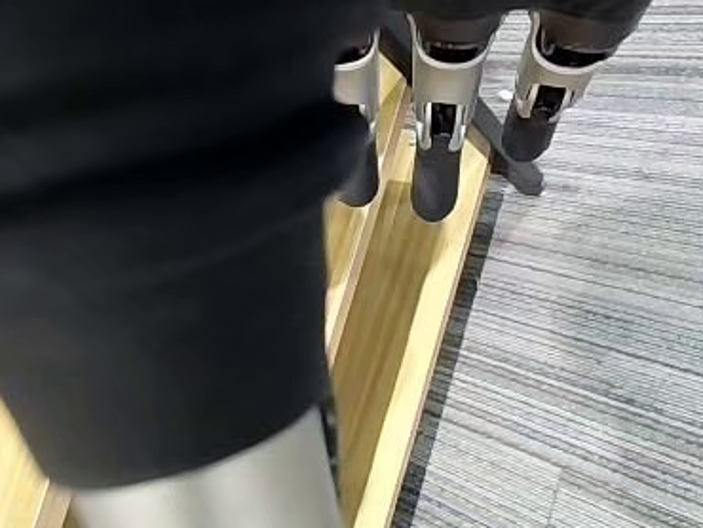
Q1. For this image, is pixel (417, 297) less than 23 cm away from the camera? Reply YES or NO.
A1. NO

Q2. camera to pixel (132, 291) distance pls
Reply in plain English.
A2. Along the camera's viewing axis, pixel (132, 291) is 5.1 cm out.

Q3. If I'm looking through this camera, how far away is pixel (603, 321)? Reply in plain English.
A3. The camera sees pixel (603, 321) at a depth of 55.2 cm.

Q4. camera to pixel (365, 511) distance pls
Reply in plain English.
A4. From the lens, pixel (365, 511) is about 56.3 cm away.

Q5. How far would I have to move to get from pixel (700, 304) to pixel (407, 403) in a straight line? Reply in plain English.
A5. The vector from pixel (700, 304) to pixel (407, 403) has a length of 28.8 cm.

Q6. How far is pixel (700, 304) from where the picture was taken? Reply in plain English.
A6. The camera sees pixel (700, 304) at a depth of 50.7 cm.

Q7. Work out how far pixel (591, 291) is from the camera's viewpoint. Reply in plain English.
A7. Seen from the camera, pixel (591, 291) lies at a depth of 56.3 cm.

